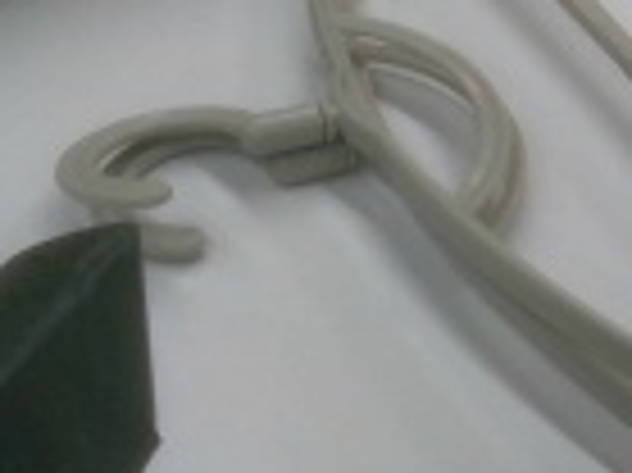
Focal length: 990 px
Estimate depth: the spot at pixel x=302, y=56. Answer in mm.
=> 373 mm
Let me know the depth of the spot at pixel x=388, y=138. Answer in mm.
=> 312 mm
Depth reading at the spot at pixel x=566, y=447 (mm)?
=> 238 mm
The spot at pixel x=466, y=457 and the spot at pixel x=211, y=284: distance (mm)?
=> 91 mm
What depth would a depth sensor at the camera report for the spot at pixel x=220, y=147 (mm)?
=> 330 mm
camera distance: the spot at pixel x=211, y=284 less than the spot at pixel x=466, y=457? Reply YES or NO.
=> NO
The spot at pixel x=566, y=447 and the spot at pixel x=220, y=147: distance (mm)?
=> 153 mm
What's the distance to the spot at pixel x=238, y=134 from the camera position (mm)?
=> 319 mm
